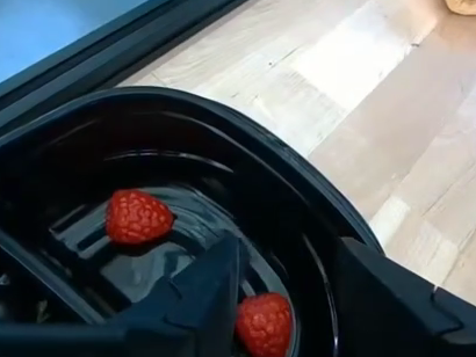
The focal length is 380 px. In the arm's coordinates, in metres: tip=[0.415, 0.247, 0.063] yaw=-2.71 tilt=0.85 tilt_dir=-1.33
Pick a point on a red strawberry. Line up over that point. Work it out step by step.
Red strawberry: pixel (264, 312)
Where the gripper would land: (246, 292)
Offset right in the image ≈ 0.005 m
Offset up in the image ≈ -0.008 m
Image right, in the arm's axes = (cos(yaw), sin(yaw)) = (cos(-2.71), sin(-2.71)) = (-0.908, -0.418)
Image up, in the arm's axes = (-sin(yaw), cos(yaw)) = (0.418, -0.908)
Move = offset right · image right + offset up · image up = 0.005 · (-0.908, -0.418) + (-0.008) · (0.418, -0.908) = (-0.008, 0.005) m
Goal = tip + move = (0.415, 0.247) + (-0.008, 0.005) = (0.407, 0.252) m
Distance to move = √((-0.008)² + 0.005²) = 0.009 m
Already lined up (within 0.02 m)? 0.009 < 0.02, so yes
